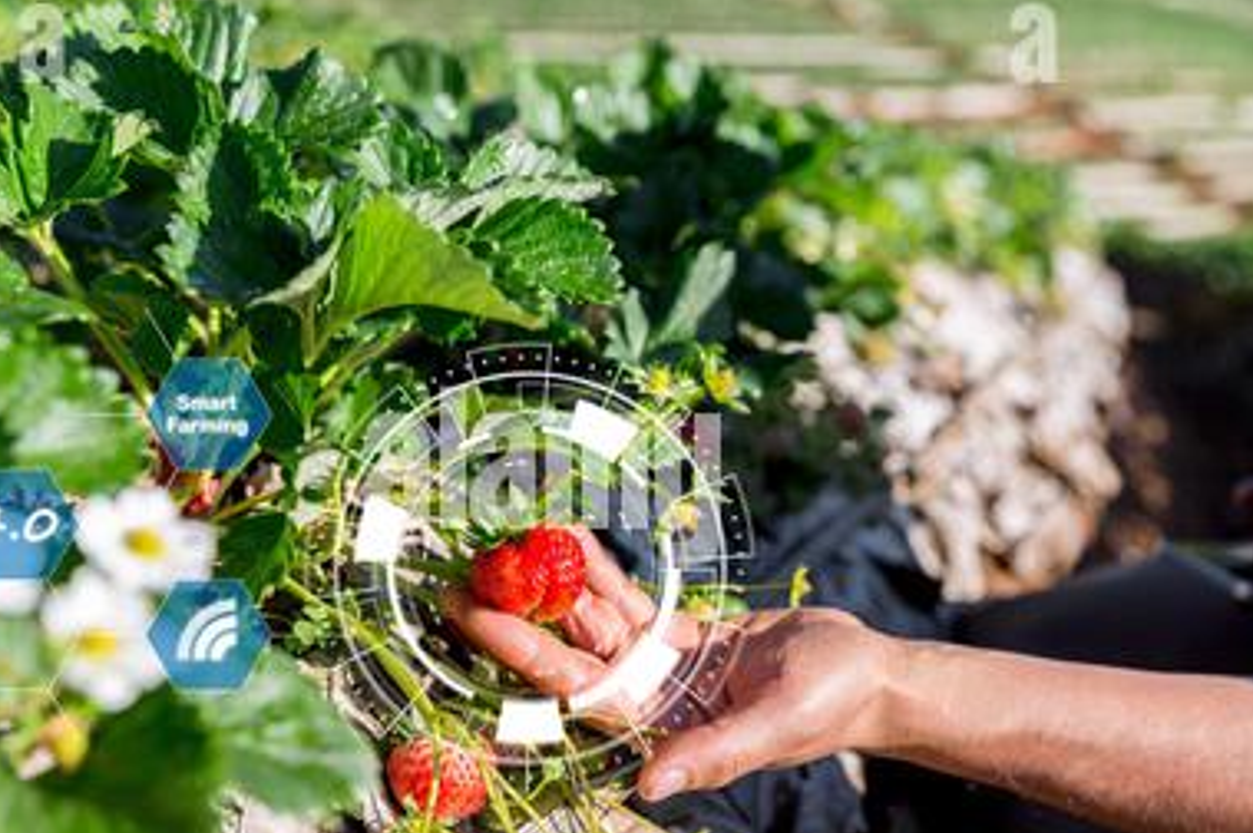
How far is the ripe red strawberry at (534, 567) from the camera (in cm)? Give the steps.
Endpoints: (468, 573), (587, 573)
Actual size: about 3.3 cm
Apparent size = 587 - 468 = 119 px
Focal length: about 2300 px
Depth = focal length * actual size / apparent size = 2300 * 3.3 / 119 = 63.8 cm
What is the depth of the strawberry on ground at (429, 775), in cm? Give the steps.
Endpoints: (384, 780), (485, 780)
Actual size: about 2.8 cm
Apparent size = 485 - 384 = 101 px
Depth = focal length * actual size / apparent size = 2300 * 2.8 / 101 = 63.8 cm
